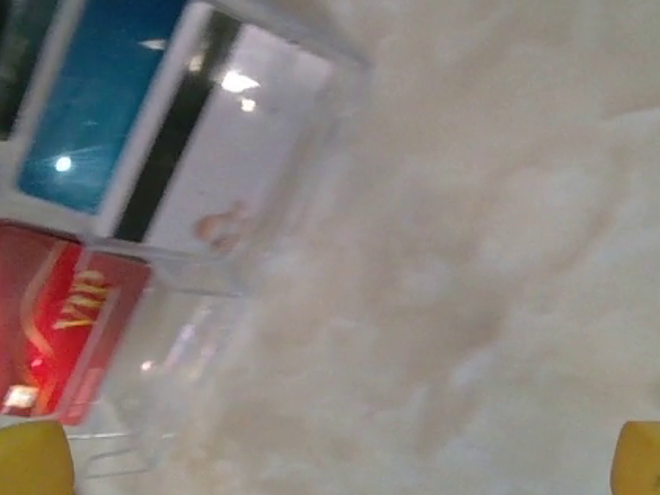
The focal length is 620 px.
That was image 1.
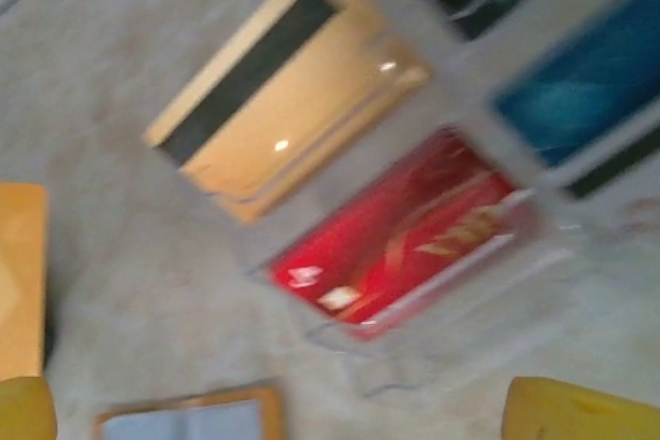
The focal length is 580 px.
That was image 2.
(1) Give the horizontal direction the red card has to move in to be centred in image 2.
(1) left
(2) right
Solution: 1
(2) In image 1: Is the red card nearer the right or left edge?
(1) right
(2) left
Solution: 2
